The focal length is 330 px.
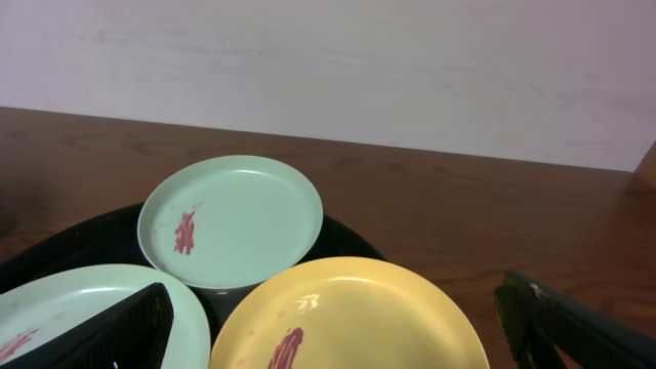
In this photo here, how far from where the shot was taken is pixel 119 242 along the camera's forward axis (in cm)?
33.1

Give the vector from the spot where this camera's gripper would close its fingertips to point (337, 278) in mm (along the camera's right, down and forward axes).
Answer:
(11, 50, 200)

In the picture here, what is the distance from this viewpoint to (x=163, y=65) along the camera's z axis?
0.56 m

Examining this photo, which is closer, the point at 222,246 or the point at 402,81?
the point at 222,246

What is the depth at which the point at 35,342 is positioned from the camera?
23.8 centimetres

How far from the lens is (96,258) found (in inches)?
12.34

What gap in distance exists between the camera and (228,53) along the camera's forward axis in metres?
0.55

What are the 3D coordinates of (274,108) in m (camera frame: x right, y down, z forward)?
(-0.091, -0.134, 0.594)

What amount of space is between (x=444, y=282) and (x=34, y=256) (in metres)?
0.39

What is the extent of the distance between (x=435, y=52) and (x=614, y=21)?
0.891 ft

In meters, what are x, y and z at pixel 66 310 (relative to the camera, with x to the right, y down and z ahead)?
(-0.203, 0.100, 0.259)

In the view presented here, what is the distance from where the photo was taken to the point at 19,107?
0.61 metres

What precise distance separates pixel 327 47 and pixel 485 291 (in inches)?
16.58

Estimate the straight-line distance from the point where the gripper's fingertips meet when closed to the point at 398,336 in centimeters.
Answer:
19.1

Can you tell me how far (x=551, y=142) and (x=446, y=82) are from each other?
0.24 meters

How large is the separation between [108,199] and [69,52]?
333mm

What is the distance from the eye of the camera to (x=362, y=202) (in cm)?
44.8

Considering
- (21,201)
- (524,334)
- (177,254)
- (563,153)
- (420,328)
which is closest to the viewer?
(524,334)

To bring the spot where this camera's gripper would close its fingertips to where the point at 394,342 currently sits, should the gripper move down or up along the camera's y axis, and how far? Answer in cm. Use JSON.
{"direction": "down", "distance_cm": 8.7}

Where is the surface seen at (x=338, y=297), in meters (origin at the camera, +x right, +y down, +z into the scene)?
(0.012, 0.098, 0.284)

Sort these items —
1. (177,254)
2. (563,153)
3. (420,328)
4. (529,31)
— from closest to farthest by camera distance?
(420,328) → (177,254) → (529,31) → (563,153)

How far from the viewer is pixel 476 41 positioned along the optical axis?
1.742 feet

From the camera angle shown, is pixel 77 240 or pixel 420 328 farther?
pixel 77 240

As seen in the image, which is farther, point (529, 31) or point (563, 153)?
point (563, 153)

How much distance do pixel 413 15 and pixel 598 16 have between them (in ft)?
0.93

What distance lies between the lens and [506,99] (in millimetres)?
575

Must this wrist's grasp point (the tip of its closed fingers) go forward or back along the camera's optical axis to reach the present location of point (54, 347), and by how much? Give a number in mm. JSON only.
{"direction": "back", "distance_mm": 30}
